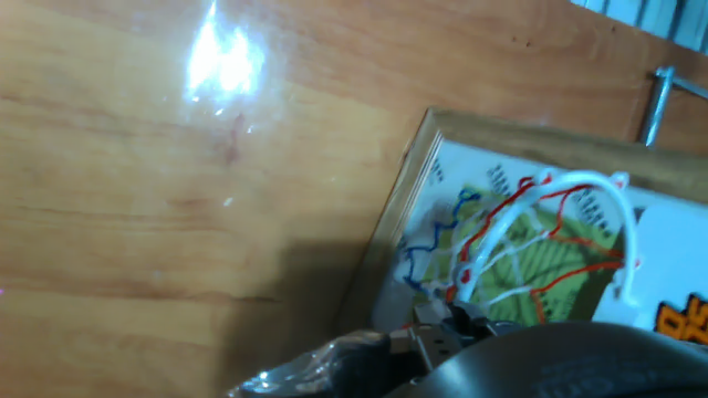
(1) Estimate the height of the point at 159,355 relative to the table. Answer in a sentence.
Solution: It's 0.0 centimeters up.
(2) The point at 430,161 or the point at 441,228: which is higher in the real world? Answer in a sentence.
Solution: The point at 441,228 is higher.
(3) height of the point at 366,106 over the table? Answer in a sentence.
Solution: It's 0.0 centimeters up.
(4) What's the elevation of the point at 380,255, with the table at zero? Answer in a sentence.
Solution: It's 1.9 centimeters up.
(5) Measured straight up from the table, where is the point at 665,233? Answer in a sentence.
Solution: Its height is 23.0 centimeters.
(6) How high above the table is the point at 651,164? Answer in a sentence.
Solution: It's 20.4 centimeters up.
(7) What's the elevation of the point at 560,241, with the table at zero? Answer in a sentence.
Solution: It's 17.5 centimeters up.
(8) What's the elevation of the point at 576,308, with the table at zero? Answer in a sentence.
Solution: Its height is 19.9 centimeters.
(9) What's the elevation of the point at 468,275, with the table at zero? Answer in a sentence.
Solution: It's 28.6 centimeters up.
